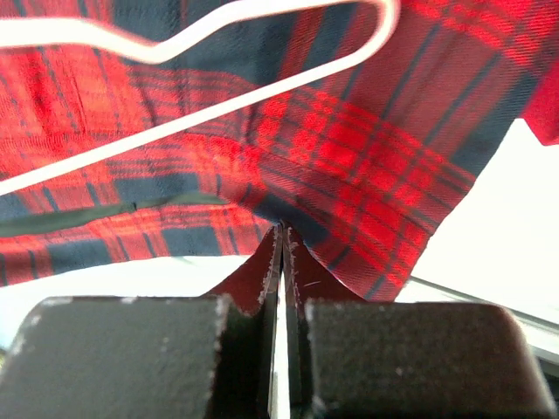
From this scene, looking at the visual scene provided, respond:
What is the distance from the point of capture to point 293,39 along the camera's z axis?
0.450ft

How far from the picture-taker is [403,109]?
0.495ft

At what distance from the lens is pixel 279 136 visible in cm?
16.2

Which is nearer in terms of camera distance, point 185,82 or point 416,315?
point 416,315

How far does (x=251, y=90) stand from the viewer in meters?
0.153

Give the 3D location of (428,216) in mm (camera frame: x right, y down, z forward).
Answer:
(63, 7, 160)

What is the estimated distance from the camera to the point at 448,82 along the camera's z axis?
0.141 m

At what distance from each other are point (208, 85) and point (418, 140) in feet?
0.309

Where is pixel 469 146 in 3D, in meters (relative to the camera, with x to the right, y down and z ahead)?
(0.075, -0.023, 0.149)

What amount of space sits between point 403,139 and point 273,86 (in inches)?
2.39

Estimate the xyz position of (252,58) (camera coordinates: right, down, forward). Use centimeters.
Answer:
(-1.5, -5.8, 14.5)

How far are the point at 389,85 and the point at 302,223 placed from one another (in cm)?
6.9

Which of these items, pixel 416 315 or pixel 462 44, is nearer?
pixel 416 315

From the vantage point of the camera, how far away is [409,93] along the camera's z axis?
0.485ft

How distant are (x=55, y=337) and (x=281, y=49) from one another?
0.130 meters

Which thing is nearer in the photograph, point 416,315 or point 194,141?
point 416,315

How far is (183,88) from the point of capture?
0.156m

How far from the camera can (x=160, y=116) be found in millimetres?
166

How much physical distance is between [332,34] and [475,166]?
0.082m

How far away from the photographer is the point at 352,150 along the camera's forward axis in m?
0.161

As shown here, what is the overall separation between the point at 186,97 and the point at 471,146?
125 millimetres
